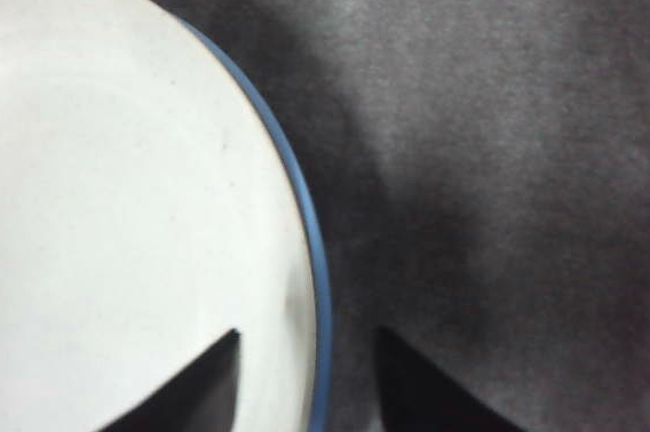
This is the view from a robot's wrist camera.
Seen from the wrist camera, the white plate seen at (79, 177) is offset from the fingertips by 7.5 centimeters to the left.
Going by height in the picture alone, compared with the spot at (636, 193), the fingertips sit lower.
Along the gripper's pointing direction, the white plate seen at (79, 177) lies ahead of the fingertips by 6.0 centimeters.
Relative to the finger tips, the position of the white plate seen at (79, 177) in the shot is higher.
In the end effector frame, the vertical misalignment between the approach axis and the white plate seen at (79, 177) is 2.4 centimeters up.
